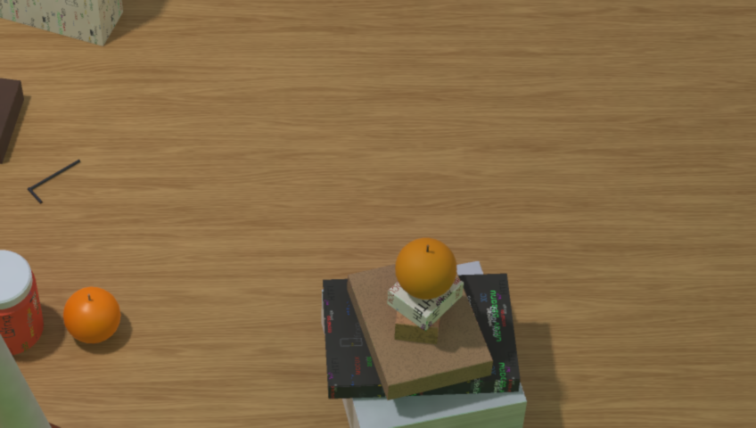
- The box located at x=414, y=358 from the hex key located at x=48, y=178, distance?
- 0.5 m
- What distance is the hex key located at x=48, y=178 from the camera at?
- 2.3 m
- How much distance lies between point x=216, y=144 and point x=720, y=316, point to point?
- 0.6 m
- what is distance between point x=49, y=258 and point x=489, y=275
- 0.5 m
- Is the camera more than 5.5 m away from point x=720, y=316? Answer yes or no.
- No
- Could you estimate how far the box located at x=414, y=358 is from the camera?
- 2.1 m
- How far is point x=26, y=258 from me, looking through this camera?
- 2.3 m
